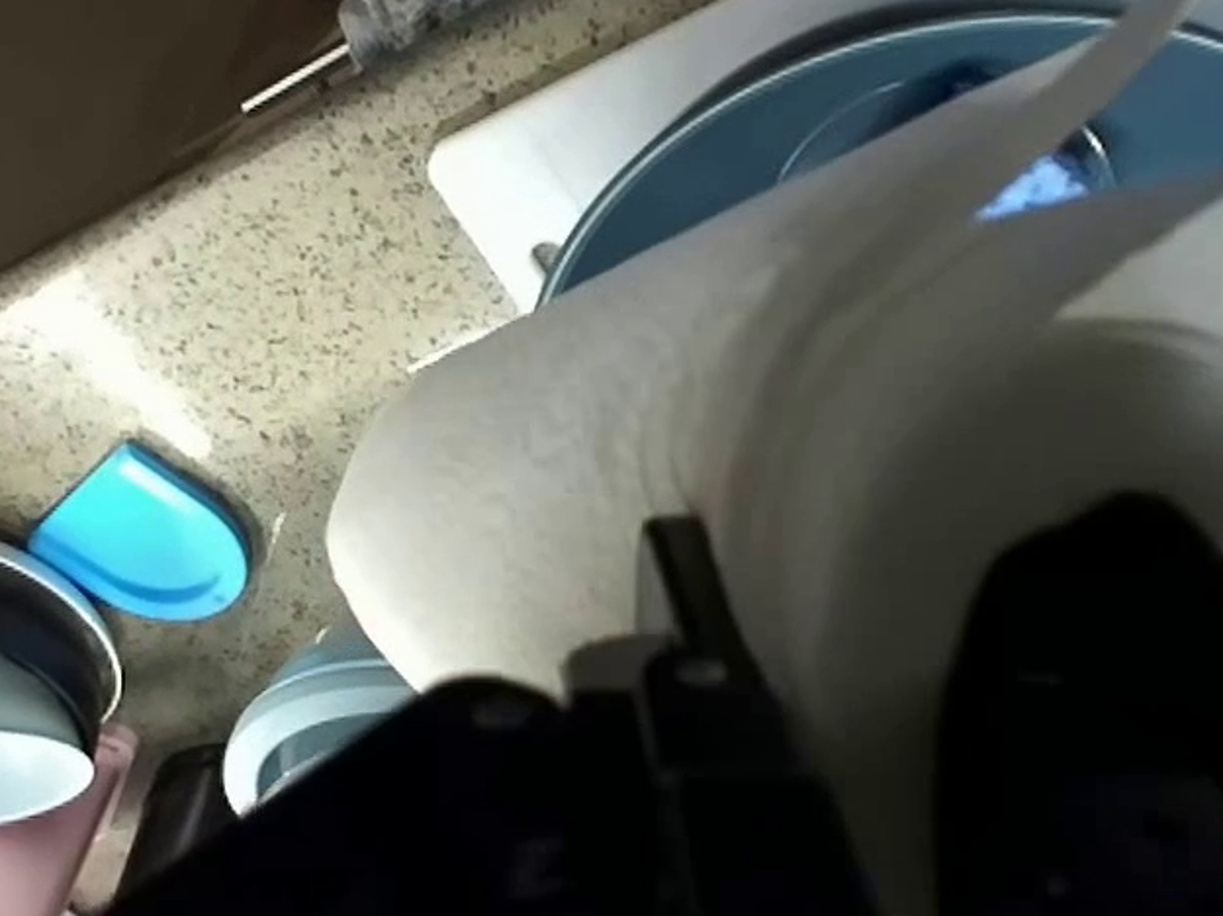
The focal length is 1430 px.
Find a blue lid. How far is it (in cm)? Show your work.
Position in the image: (139, 539)
Endpoints: (74, 489), (233, 600)
Apparent span = sqrt((233 - 74)^2 + (600 - 489)^2) = 194 px
Actual span ≈ 10.2 cm
Depth = focal length * actual span / apparent span = 1430 * 10.2 / 194 = 75.2 cm
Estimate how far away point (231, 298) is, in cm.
65.5
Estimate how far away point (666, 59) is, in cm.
53.9
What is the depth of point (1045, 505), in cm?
15.6
